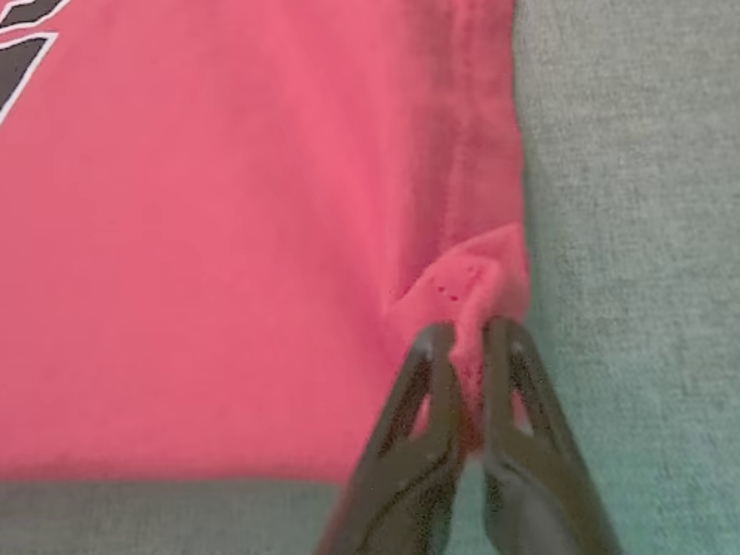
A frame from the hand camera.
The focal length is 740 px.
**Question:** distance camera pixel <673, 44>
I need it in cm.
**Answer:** 17.1 cm

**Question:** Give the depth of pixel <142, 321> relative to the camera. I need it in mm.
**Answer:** 162 mm

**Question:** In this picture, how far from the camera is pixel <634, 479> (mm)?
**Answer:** 130 mm

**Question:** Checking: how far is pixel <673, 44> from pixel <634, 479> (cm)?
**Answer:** 10.6 cm

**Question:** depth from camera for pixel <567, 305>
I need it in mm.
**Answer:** 147 mm

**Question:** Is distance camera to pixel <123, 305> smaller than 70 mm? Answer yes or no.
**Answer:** no

